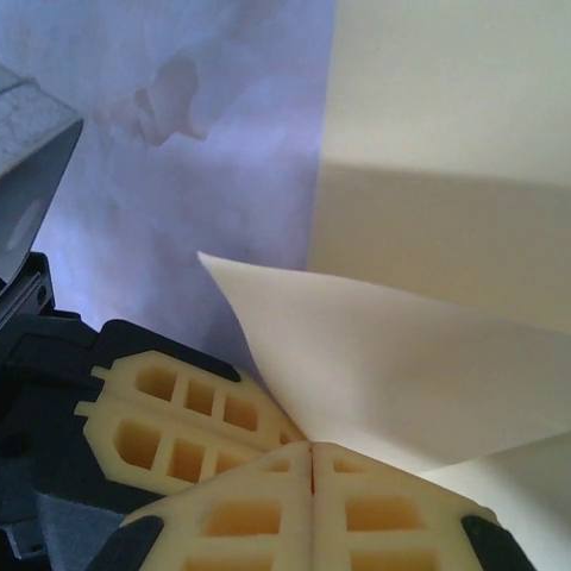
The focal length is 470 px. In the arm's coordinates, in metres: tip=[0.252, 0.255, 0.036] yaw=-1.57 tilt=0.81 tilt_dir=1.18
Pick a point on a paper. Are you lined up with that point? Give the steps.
Paper: pixel (421, 383)
Where the gripper would land if lowered vertically: (383, 426)
Gap right in the picture ≈ 0.009 m
Gap up in the picture ≈ 0.013 m
Picture right, in the arm's axes = (cos(yaw), sin(yaw)) = (cos(-1.57), sin(-1.57)) = (0.001, -1.000)
Picture up, in the arm's axes = (-sin(yaw), cos(yaw)) = (1.000, 0.001)
Move = gap right * picture right + gap up * picture up = 0.009 * (0.001, -1.000) + 0.013 * (1.000, 0.001) = (0.013, -0.009) m
New position = tip + move = (0.252, 0.255) + (0.013, -0.009) = (0.265, 0.246) m
Length of the move = sqrt(0.013^2 + (-0.009)^2) = 0.016 m
Lined up (within 0.02 m)? 0.016 < 0.02, so yes
